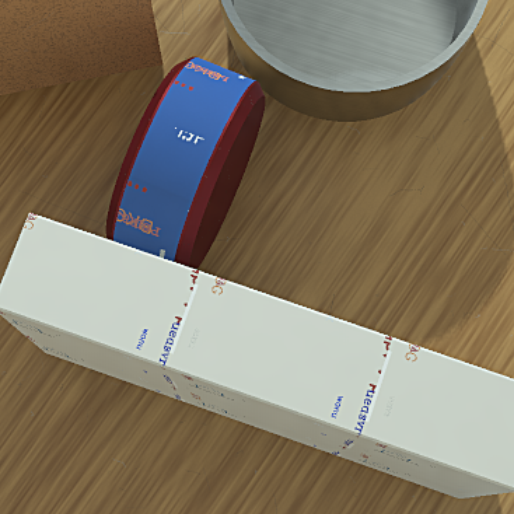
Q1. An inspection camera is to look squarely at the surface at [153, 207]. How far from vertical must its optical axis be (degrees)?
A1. 39

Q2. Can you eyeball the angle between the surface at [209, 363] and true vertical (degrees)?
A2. 90

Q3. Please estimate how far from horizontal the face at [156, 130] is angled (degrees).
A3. 1

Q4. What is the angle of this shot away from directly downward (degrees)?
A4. 12

